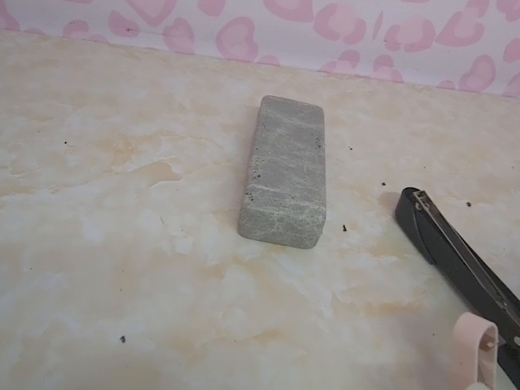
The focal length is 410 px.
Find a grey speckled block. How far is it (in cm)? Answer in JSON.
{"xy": [284, 198], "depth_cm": 31.4}
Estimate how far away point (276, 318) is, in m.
0.28
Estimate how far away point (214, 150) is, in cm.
39.3
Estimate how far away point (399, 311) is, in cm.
30.4
